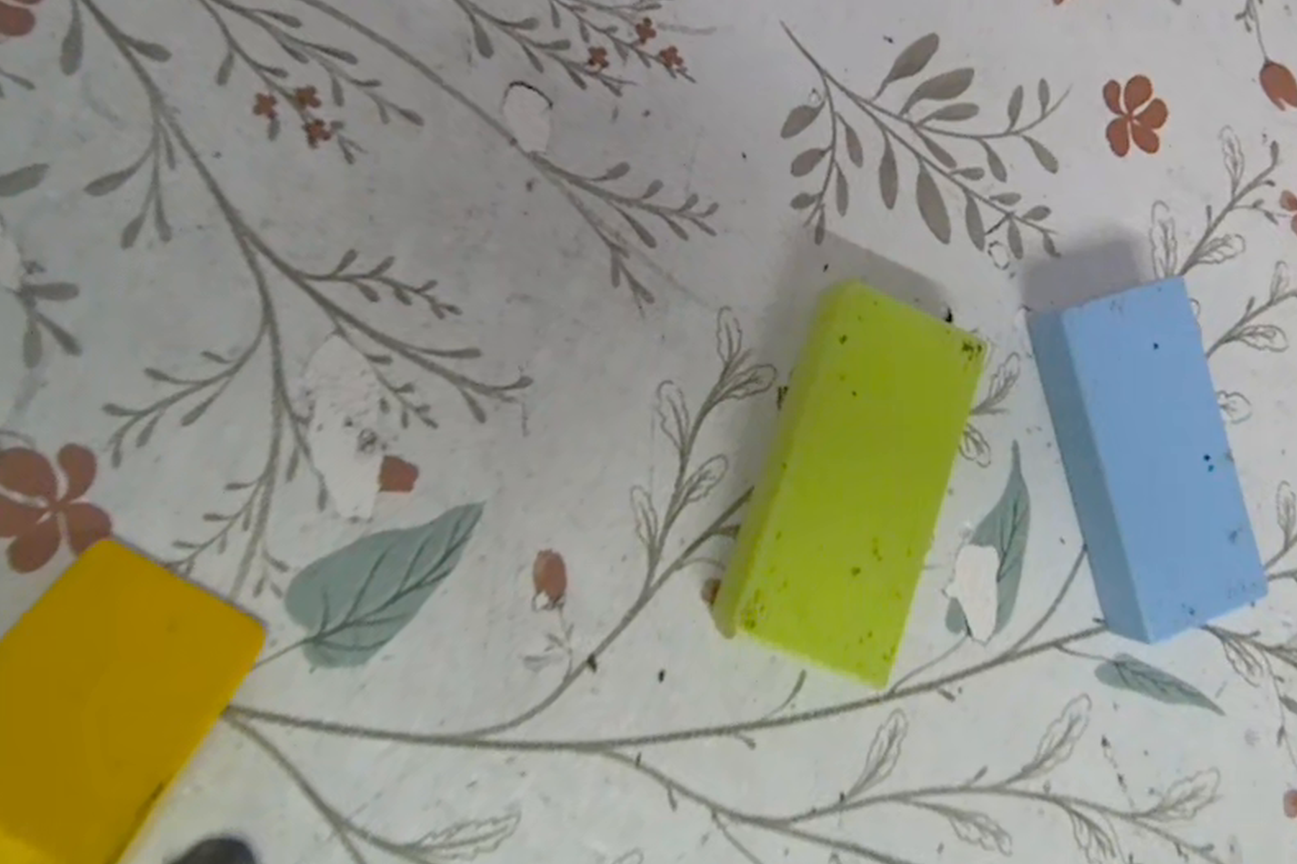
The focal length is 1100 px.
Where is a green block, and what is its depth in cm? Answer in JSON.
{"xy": [879, 400], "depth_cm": 19.5}
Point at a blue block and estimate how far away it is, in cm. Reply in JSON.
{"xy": [1130, 409], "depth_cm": 21.0}
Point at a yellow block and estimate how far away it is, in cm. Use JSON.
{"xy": [15, 797], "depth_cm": 14.2}
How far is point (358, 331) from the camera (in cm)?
18.6
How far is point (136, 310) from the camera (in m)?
0.176
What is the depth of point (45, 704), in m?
0.151
